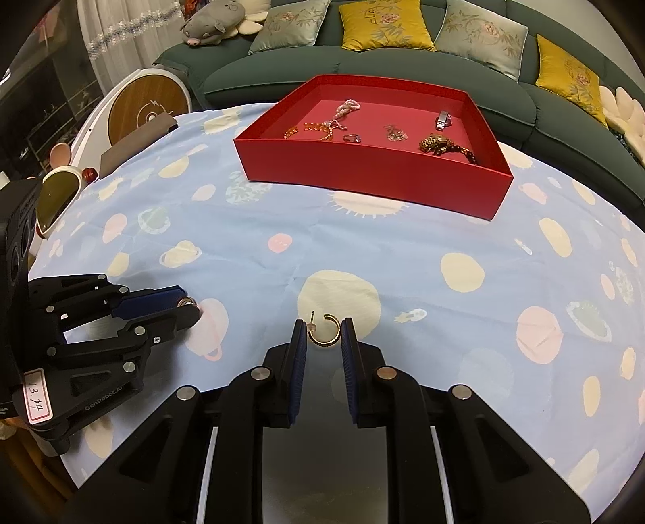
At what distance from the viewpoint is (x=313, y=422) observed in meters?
0.116

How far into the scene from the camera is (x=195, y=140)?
0.334 m

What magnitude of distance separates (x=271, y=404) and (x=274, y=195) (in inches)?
7.48

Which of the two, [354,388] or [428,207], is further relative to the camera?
[428,207]

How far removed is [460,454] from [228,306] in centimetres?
15.8

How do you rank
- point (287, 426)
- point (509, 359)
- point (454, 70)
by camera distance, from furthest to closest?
point (454, 70), point (509, 359), point (287, 426)

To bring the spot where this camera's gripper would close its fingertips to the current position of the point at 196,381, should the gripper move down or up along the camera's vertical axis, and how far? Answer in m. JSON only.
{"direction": "down", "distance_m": 0.041}

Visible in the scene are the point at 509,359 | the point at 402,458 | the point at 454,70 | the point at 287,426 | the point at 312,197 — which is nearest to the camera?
the point at 402,458

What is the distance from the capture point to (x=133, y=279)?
184 millimetres

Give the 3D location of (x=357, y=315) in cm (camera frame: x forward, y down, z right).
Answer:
(15.0, 3.3, 2.1)

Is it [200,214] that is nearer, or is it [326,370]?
[326,370]

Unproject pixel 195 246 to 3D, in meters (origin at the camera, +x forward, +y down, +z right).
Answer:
(0.198, -0.013, -0.112)

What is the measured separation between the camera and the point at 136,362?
97mm

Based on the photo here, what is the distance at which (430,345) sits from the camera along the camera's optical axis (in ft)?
0.435

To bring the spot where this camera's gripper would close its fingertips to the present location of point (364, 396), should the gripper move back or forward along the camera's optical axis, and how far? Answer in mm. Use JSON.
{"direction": "back", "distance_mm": 58}

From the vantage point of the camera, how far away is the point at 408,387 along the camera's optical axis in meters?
0.069

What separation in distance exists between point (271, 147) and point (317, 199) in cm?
6.1

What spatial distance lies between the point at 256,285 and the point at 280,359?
0.286 ft

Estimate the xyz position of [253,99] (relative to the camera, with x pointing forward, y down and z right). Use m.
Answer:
(0.872, -0.697, -0.297)

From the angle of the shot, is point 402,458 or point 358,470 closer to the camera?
point 402,458

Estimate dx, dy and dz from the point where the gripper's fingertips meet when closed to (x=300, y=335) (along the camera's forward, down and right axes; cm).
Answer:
(-2.1, -0.3, -1.1)

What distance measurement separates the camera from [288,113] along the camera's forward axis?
0.274 m

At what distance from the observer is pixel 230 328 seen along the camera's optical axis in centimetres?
15.3

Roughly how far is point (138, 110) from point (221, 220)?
1.065 metres

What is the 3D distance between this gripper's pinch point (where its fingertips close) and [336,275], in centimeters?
4.7

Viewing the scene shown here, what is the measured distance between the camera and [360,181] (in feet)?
0.650

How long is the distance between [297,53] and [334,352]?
3.774ft
